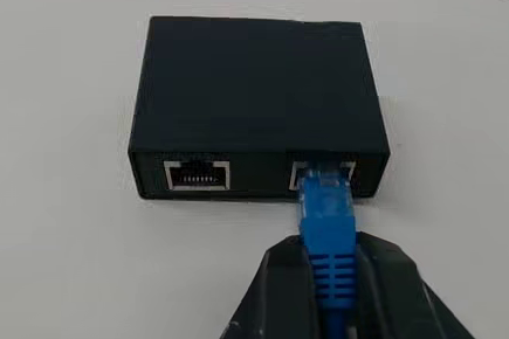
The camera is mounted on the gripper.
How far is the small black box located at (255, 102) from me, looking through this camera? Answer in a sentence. The small black box located at (255, 102) appears at a camera distance of 11 cm.
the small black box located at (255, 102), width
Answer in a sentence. The physical width of the small black box located at (255, 102) comes out to 6 cm.
